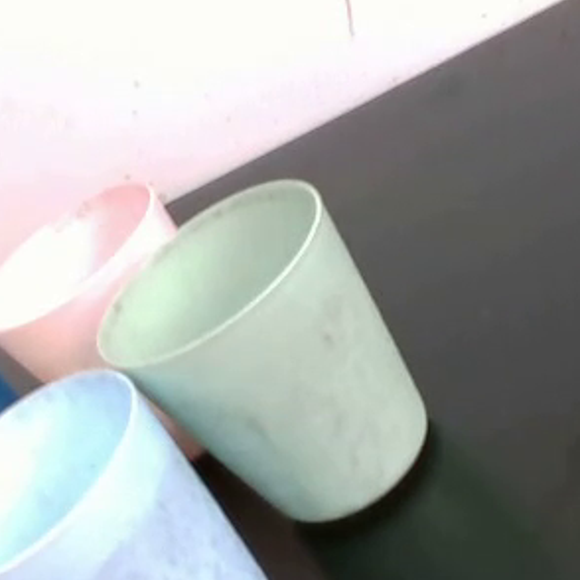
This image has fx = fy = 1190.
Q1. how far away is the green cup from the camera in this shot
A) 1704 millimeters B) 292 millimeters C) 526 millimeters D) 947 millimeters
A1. B) 292 millimeters

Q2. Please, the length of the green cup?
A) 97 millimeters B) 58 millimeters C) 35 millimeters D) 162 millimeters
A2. A) 97 millimeters

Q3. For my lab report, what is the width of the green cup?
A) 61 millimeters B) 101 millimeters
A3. A) 61 millimeters

